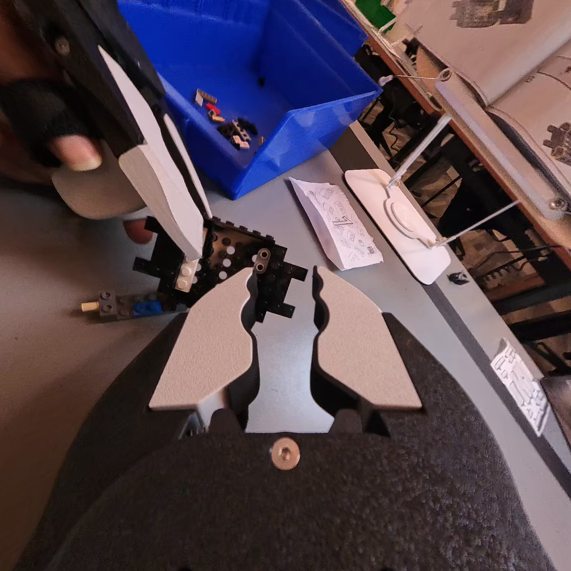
Say the depth of the spot at (399, 229). roughly 39.4 cm
camera-to-spot at (233, 79) minus camera-to-spot at (501, 9)? roughly 10.3 cm
Give me the range from the camera to the spot at (39, 363). roughly 12.4 cm
What's the distance from my viewpoint to the spot at (165, 189)? roughly 11.2 cm
